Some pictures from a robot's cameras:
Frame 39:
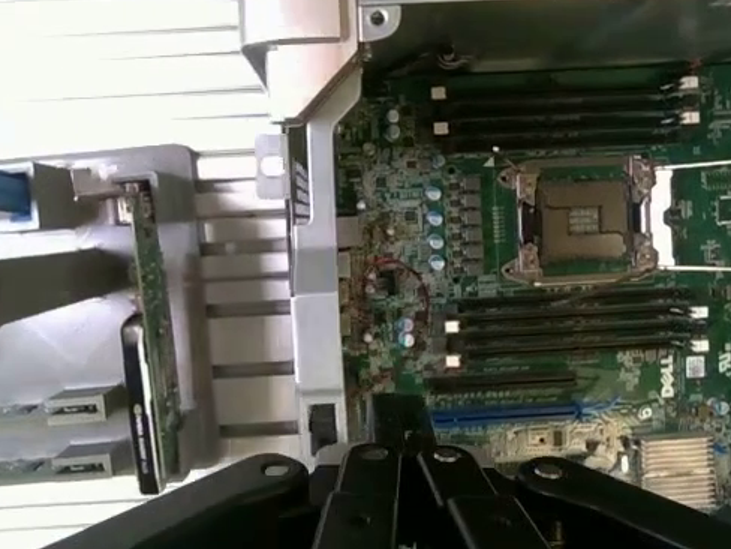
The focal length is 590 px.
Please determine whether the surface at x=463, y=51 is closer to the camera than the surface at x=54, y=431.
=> yes
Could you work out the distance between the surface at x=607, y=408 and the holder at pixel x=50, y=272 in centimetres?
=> 33
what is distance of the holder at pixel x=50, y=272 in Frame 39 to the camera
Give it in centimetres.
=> 29
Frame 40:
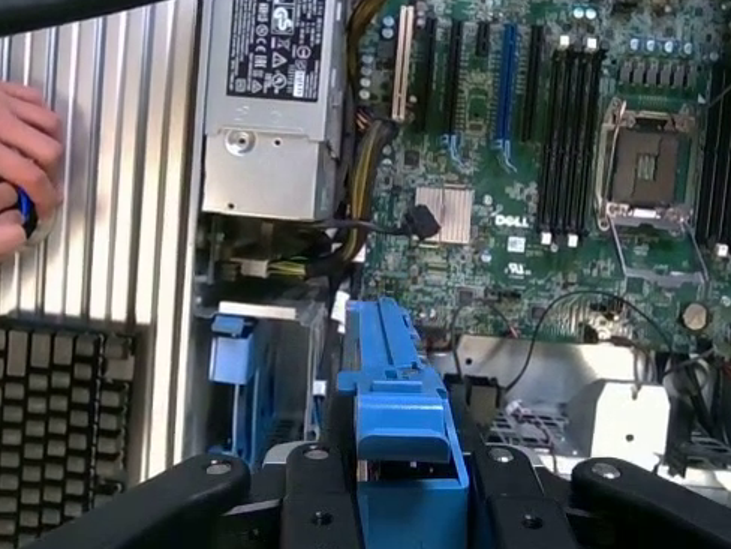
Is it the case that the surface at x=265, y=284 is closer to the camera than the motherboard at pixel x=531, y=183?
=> yes
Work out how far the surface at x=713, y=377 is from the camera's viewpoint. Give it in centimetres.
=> 49
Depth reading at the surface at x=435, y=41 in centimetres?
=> 45
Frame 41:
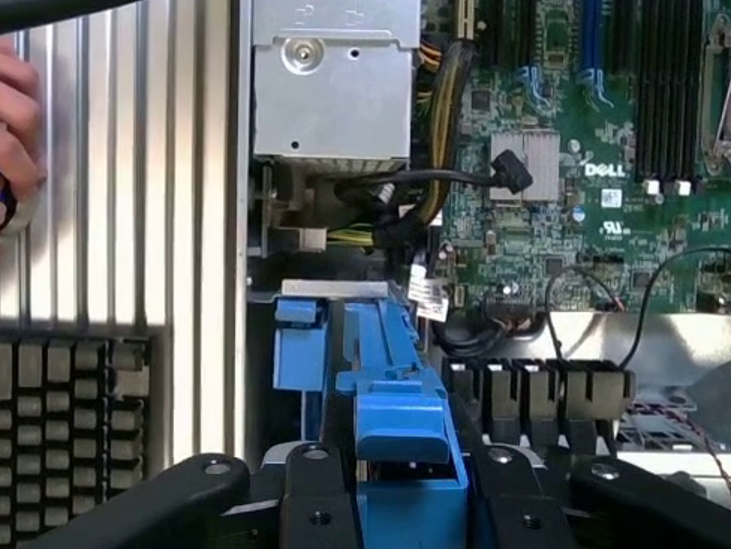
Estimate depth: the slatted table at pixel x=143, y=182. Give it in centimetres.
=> 40
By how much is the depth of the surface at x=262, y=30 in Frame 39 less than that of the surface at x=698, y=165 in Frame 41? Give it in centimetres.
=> 19
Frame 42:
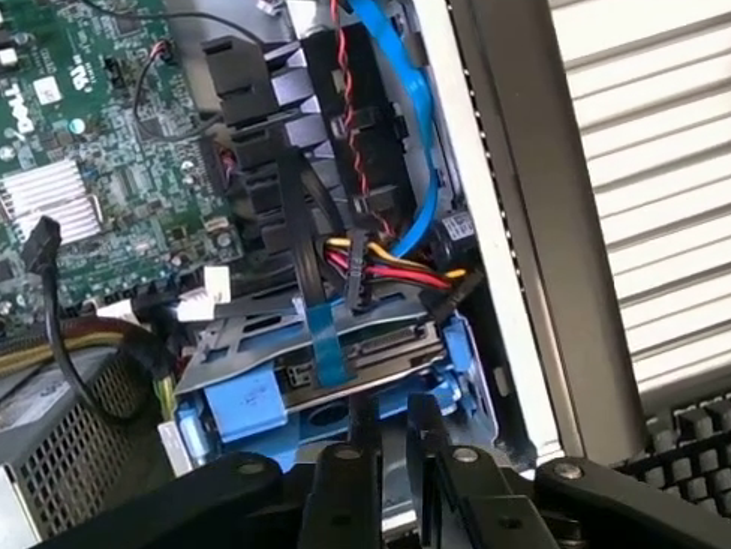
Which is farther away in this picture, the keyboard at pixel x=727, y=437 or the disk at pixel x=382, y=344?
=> keyboard
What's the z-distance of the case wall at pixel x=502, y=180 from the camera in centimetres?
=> 20
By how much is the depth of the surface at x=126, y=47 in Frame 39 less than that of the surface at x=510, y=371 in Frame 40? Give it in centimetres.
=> 13
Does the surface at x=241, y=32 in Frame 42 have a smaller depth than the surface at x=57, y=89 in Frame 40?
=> yes
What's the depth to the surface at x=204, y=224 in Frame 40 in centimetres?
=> 34
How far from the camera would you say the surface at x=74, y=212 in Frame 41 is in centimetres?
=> 40
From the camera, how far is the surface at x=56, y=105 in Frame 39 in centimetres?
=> 36
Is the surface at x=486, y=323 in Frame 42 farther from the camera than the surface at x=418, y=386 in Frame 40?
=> yes
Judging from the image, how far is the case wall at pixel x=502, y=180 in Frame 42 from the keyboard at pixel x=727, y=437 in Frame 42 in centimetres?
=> 30
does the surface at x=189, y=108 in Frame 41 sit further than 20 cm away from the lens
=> yes
